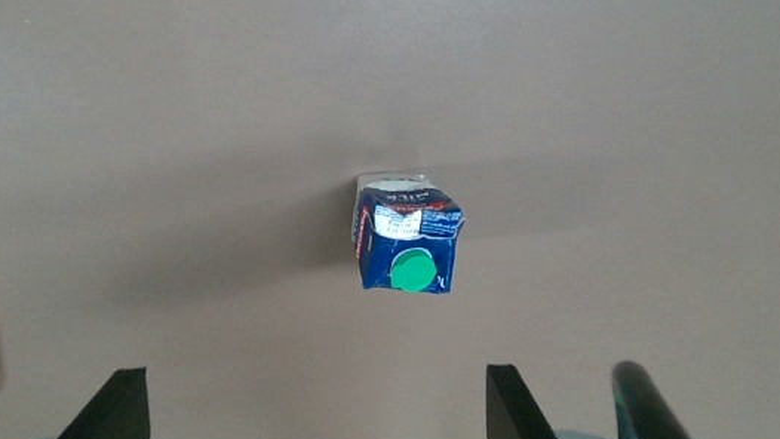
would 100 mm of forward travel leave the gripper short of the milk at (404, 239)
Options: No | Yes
Yes

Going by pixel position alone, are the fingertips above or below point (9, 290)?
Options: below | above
below

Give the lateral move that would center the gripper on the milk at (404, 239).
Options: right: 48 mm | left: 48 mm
right: 48 mm

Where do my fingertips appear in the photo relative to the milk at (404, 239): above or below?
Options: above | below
below

